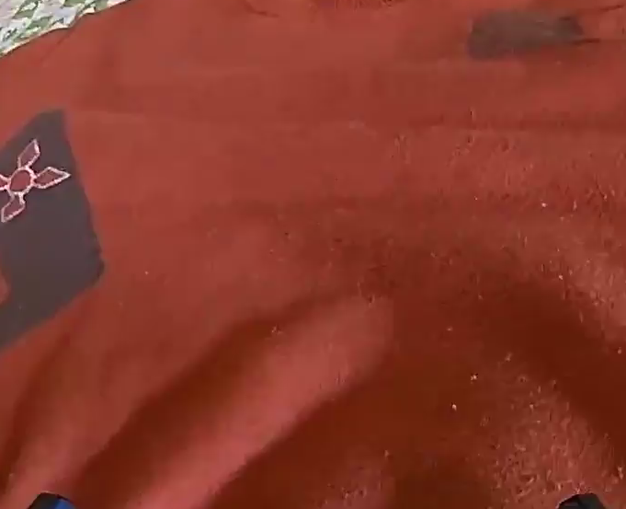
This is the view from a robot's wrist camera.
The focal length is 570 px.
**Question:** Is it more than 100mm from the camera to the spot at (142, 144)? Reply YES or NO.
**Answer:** YES.

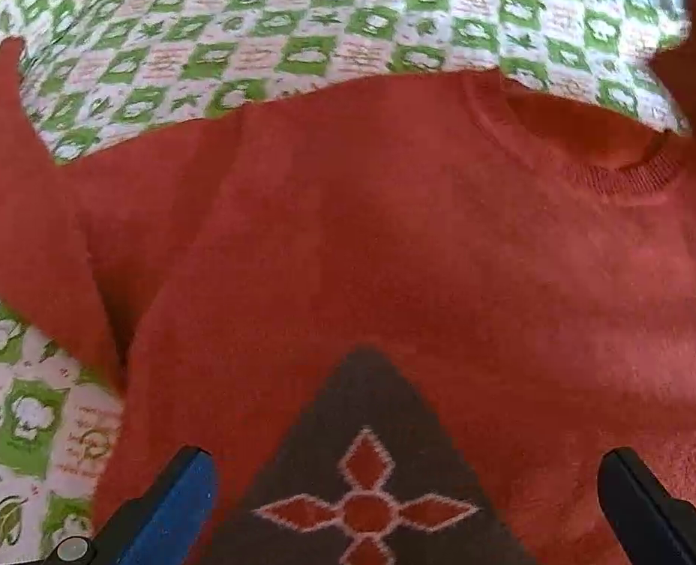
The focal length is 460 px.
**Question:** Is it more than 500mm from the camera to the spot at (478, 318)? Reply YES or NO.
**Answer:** NO.

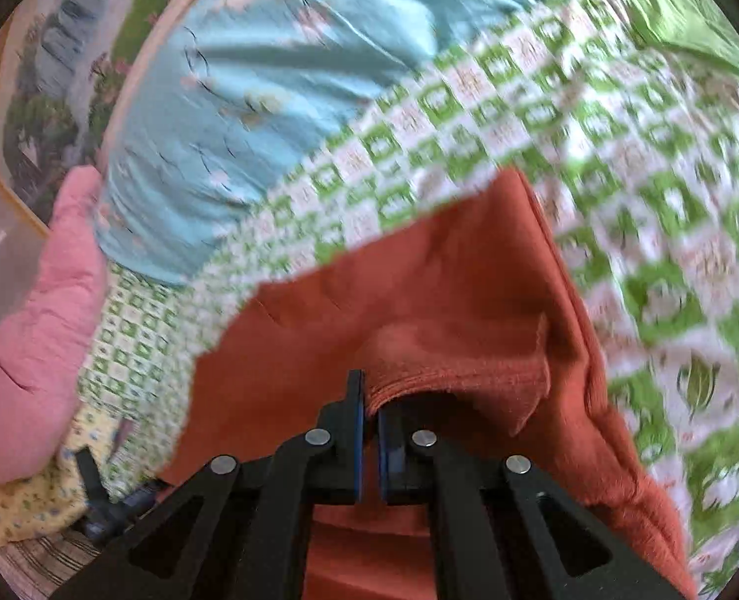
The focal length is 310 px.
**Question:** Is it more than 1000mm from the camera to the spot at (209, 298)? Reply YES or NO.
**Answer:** NO.

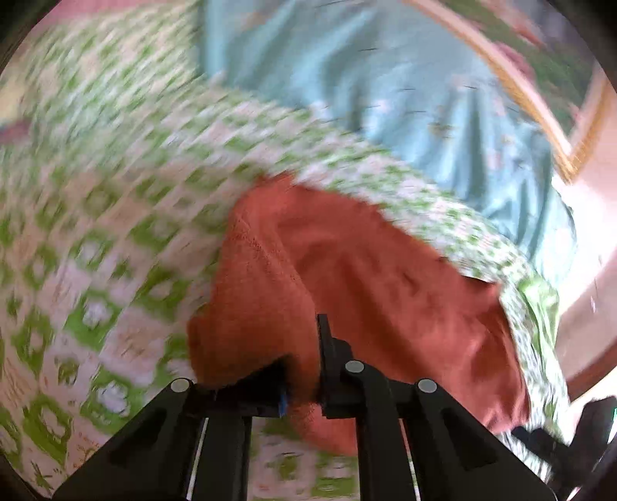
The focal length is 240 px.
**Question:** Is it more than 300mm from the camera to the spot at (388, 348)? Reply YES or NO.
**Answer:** NO.

